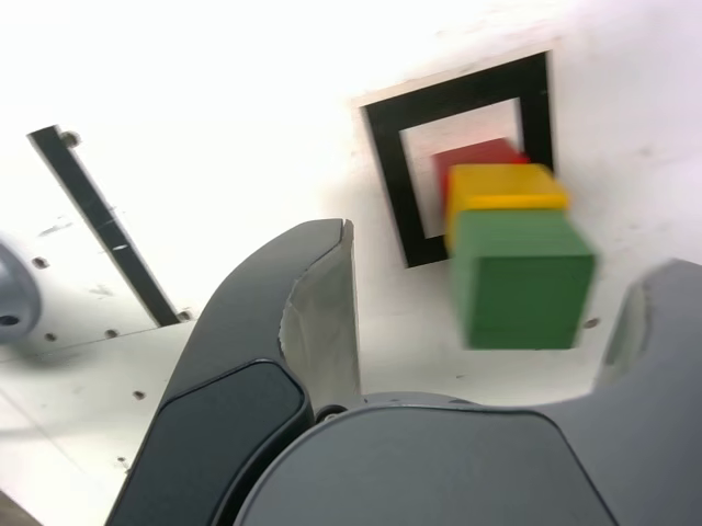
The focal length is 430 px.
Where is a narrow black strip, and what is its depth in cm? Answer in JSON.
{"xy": [105, 226], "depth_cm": 27.7}
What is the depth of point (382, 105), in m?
0.230
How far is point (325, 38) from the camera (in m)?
0.214
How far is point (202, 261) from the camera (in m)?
0.287
